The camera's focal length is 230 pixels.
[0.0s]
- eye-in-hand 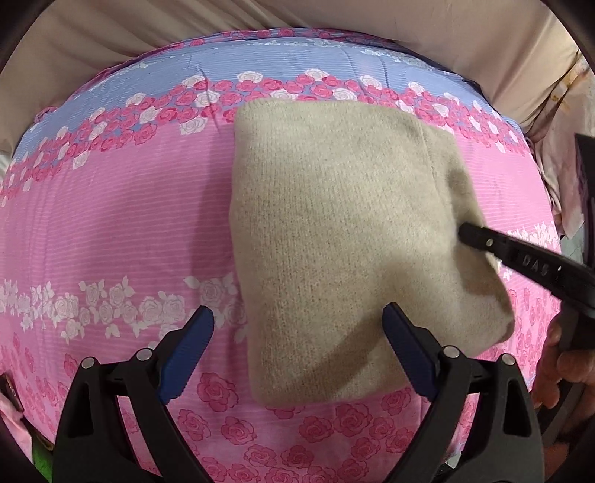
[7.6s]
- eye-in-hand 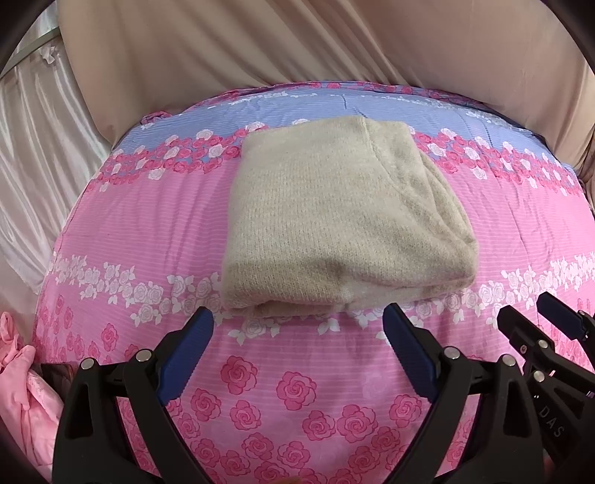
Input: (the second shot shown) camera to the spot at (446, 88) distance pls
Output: 415 mm
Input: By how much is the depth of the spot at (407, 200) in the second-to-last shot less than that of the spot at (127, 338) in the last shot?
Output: 57 mm
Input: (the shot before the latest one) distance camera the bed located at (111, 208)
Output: 196 mm
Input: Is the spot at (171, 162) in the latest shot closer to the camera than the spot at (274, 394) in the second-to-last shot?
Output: No
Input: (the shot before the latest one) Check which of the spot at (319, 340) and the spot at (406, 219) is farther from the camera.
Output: The spot at (406, 219)
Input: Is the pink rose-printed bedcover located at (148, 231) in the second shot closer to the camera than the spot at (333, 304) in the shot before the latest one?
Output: No
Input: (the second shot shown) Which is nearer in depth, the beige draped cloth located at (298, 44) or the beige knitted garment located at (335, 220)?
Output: The beige knitted garment
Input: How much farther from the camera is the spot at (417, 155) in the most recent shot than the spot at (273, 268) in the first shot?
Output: 95 mm
